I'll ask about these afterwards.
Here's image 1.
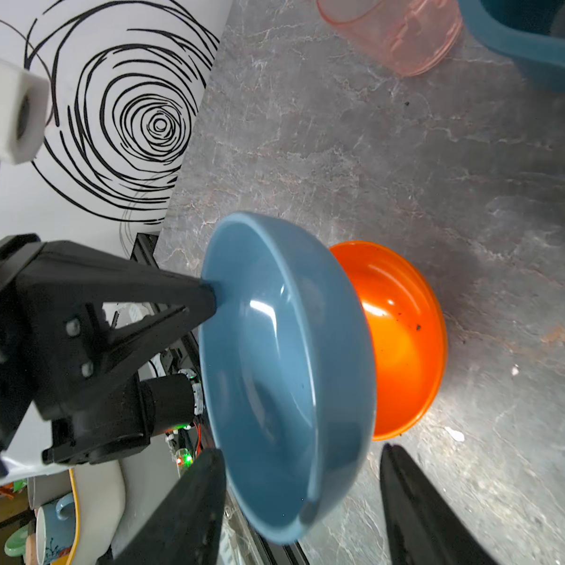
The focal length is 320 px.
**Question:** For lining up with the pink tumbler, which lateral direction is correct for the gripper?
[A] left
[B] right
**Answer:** B

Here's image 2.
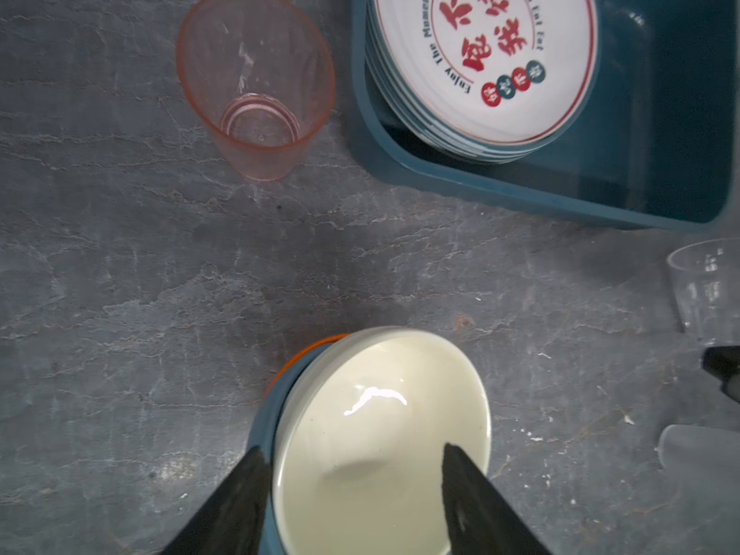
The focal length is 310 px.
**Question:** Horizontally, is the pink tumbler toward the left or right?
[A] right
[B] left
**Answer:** B

